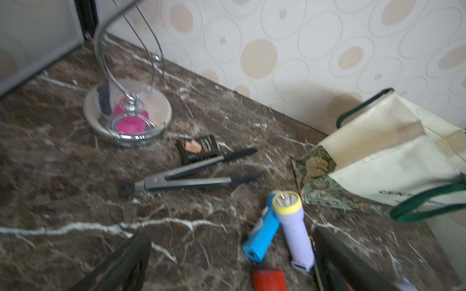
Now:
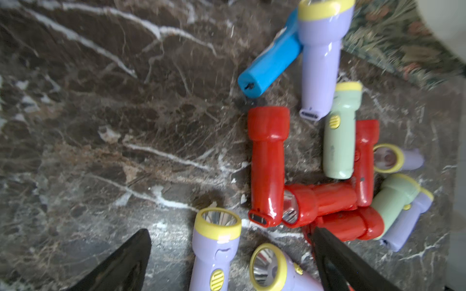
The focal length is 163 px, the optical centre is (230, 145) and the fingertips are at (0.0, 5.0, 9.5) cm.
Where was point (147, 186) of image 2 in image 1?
out of view
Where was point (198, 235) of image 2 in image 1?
out of view
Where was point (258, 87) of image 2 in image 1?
[258, 256]
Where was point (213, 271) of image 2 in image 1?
out of view
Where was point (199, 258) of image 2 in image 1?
out of view
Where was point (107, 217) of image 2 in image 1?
out of view
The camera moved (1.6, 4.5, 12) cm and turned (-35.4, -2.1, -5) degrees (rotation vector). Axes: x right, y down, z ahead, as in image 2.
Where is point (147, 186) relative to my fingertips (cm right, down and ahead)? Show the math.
In image 1: out of view, so can't triangulate
Depth by eye ≈ 15.6 cm
Right of the camera ≈ -8.0 cm
Down from the camera ≈ 3.7 cm
From the fingertips = (right, down, depth) - fingertips = (-8.0, 3.7, 15.6) - (0.0, 5.0, 9.5) = (-8.0, -1.3, 6.1) cm
Between the fingers? no
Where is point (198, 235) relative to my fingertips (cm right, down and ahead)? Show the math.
In image 1: out of view, so can't triangulate
Depth by eye ≈ 14.4 cm
Right of the camera ≈ -2.8 cm
Down from the camera ≈ 7.5 cm
From the fingertips = (right, down, depth) - fingertips = (-2.8, 7.5, 14.4) - (0.0, 5.0, 9.5) = (-2.8, 2.5, 4.9) cm
Between the fingers? no
